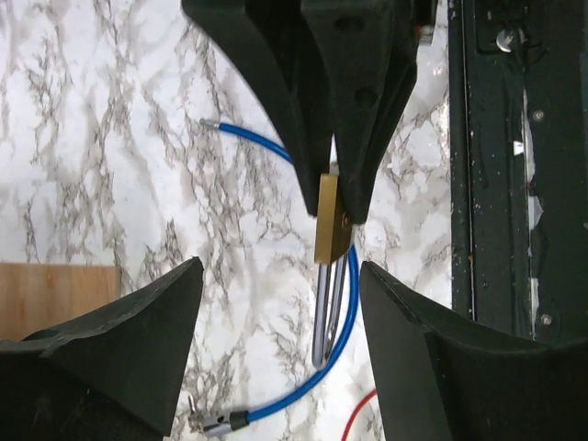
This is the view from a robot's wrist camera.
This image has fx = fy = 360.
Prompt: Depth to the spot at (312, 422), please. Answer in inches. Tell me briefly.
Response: 18.7in from the camera.

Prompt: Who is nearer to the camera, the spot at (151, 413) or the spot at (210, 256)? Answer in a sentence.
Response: The spot at (151, 413) is the nearer one.

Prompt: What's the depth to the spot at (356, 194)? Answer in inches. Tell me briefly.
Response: Roughly 6.5in.

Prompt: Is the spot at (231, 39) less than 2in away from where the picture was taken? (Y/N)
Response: N.

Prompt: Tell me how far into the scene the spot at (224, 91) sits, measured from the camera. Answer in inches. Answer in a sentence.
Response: It's roughly 19.8in from the lens.

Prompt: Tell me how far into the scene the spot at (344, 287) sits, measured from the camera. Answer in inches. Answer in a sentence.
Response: The spot at (344, 287) sits about 18.3in away.

